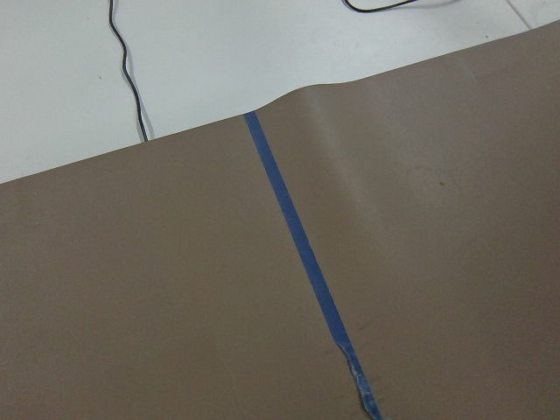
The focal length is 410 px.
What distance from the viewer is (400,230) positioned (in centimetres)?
30.5

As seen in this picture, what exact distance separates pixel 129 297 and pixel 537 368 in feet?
0.91

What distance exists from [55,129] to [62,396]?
12.21 inches

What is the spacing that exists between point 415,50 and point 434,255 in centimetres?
32.6

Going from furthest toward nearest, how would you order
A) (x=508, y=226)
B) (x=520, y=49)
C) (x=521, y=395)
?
(x=520, y=49) → (x=508, y=226) → (x=521, y=395)

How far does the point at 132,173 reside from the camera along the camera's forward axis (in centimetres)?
32.4

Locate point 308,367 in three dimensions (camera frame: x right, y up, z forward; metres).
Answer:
(0.018, -0.102, 0.267)

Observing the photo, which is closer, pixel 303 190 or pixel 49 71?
pixel 303 190

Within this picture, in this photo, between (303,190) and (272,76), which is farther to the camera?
(272,76)

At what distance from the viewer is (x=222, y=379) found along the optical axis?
26.4 centimetres

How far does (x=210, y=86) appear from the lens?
1.592ft

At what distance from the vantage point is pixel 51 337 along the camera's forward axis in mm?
275

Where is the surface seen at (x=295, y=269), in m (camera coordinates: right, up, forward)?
(0.011, -0.041, 0.293)

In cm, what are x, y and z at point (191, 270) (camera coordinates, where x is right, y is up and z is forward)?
(-6.4, -4.2, 29.3)

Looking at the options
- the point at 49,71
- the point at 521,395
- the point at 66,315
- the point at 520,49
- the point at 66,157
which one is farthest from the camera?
the point at 49,71

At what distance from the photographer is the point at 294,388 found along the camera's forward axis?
262 millimetres

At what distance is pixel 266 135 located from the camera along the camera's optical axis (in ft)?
1.11

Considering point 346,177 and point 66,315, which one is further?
point 346,177

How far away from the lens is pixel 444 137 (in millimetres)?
338

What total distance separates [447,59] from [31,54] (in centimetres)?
48.4

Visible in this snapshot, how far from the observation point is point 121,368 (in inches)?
10.50

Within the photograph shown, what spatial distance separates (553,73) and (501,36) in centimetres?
19.3

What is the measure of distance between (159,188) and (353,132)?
0.16 m
